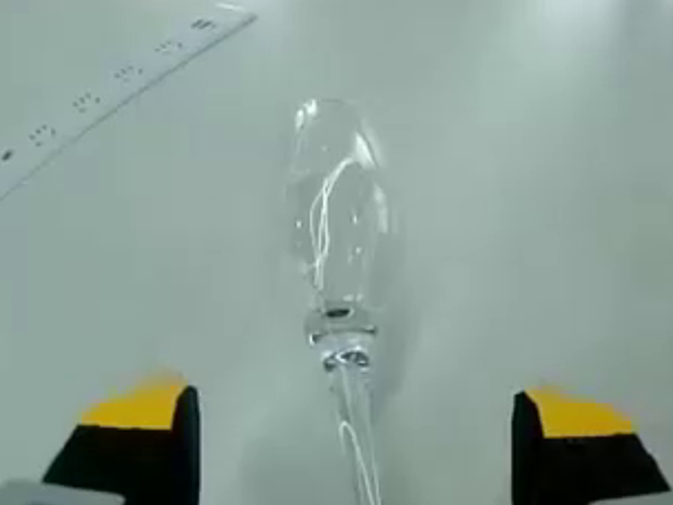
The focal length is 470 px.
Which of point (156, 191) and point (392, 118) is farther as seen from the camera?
point (392, 118)

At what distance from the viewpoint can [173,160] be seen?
256 millimetres

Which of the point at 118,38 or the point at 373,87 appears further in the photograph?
the point at 118,38

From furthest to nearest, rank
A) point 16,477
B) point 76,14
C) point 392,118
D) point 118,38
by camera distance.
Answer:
point 76,14
point 118,38
point 392,118
point 16,477

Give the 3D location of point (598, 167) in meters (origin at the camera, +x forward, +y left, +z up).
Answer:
(0.232, -0.149, 0.043)

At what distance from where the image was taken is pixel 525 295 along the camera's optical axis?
191mm

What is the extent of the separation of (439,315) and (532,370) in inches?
1.78

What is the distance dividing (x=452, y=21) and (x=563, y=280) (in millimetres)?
252

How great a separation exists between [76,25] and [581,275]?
0.509 m

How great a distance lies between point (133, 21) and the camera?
1.263 ft

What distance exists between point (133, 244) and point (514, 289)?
0.596ft

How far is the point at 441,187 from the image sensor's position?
23.2 centimetres

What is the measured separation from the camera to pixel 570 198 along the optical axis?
0.221 m

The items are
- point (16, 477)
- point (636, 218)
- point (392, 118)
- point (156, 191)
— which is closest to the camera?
point (16, 477)

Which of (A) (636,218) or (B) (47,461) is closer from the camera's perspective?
(B) (47,461)

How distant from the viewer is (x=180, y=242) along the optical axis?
0.220m

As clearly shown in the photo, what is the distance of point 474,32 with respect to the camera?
328 mm

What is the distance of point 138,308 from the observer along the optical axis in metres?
0.198

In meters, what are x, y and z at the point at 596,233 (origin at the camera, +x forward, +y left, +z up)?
(0.205, -0.128, 0.005)

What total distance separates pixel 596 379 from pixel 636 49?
0.304 m

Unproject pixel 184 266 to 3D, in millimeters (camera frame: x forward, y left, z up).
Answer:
(211, 71, -8)

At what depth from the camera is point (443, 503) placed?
0.473 ft

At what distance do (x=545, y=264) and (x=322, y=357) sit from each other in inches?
4.25
